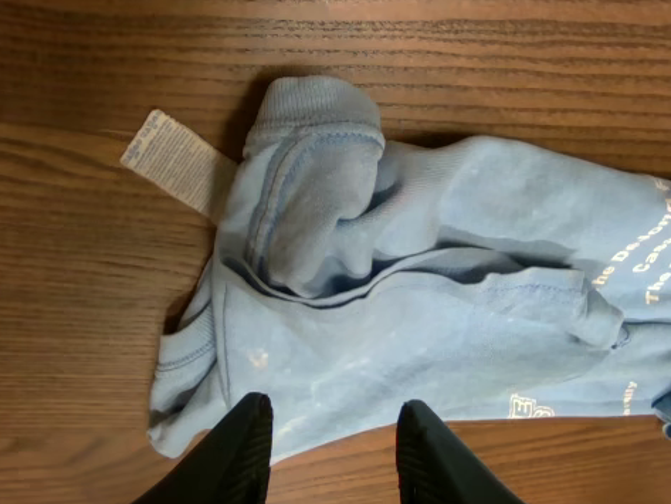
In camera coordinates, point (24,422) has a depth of 22.9 centimeters.
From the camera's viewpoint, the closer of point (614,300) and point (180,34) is point (180,34).
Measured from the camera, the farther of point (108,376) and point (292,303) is point (108,376).
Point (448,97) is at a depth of 19.3 centimeters.
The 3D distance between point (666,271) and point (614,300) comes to 3.0 centimeters.
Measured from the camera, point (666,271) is 24.4 centimeters away.
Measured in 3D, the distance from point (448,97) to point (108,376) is 20.6 centimeters.
